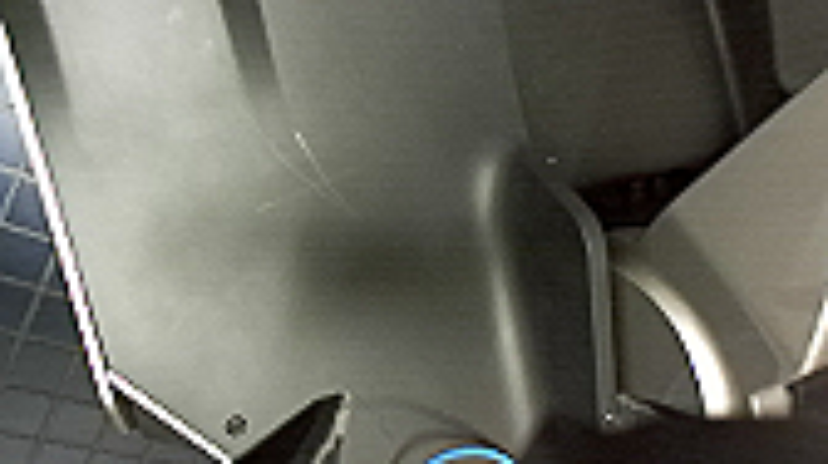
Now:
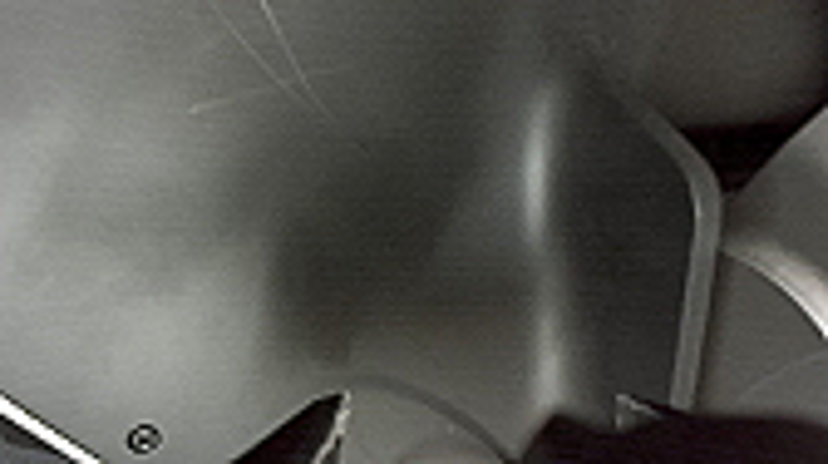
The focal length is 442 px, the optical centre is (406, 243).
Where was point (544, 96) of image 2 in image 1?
[488, 174]
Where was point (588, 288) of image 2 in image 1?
[533, 305]
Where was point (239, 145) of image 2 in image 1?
[289, 228]
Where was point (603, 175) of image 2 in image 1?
[531, 226]
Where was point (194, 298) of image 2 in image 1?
[264, 328]
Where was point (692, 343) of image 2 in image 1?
[602, 336]
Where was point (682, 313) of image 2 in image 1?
[591, 316]
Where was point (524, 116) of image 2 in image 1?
[476, 189]
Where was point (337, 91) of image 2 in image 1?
[349, 187]
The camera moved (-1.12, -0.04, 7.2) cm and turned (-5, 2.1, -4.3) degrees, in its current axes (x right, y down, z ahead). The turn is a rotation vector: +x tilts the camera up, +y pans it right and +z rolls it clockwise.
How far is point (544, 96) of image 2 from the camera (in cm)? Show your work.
Same point in image 1: (488, 174)
Lens distortion: small
Without the rotation = (488, 174) rotated by (5, -2.1, 4.3) degrees = (479, 140)
Parallax in x = 479 - 544 = -65 px
Pixels from centre = 479 - 406 = 73 px
Depth = (focal length * move right - pixels from centre * move ahead) / parallax = (442 * (-1.12) - 73 * 7.2) / (-65) = (-495.04 - 525.6) / (-65) = -1020.64 / (-65) = 15.7 cm
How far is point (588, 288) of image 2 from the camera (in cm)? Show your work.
Same point in image 1: (533, 305)
Lens distortion: small
Without the rotation = (533, 305) rotated by (5, -2.1, 4.3) degrees = (511, 274)
Parallax in x = 511 - 588 = -77 px
Pixels from centre = 511 - 406 = 105 px
Depth = (focal length * move right - pixels from centre * move ahead) / parallax = (442 * (-1.12) - 105 * 7.2) / (-77) = (-495.04 - 756) / (-77) = -1251.04 / (-77) = 16.2 cm
